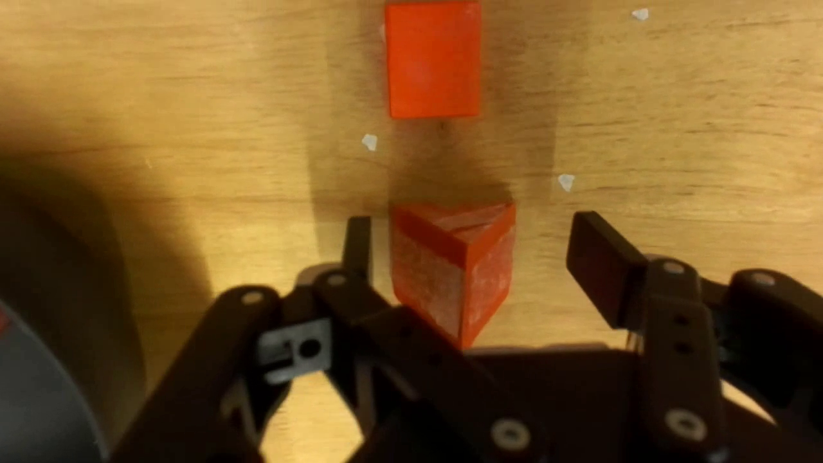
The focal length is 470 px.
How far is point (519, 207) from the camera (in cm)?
18.0
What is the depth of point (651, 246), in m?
0.185
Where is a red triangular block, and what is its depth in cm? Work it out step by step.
Location: (430, 276)
Edges: (390, 275), (511, 274)
Apparent span = √((511 - 390)² + (275 - 274)²) = 121 px
Real span ≈ 4.4 cm
Distance from the camera = focal length · real span / apparent span = 470 · 4.4 / 121 = 17.1 cm
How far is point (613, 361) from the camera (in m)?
0.090
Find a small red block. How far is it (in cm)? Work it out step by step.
Location: (433, 61)
Edges: (385, 59), (480, 59)
Apparent span = 480 - 385 = 95 px
Real span ≈ 3.0 cm
Distance from the camera = focal length · real span / apparent span = 470 · 3.0 / 95 = 14.8 cm
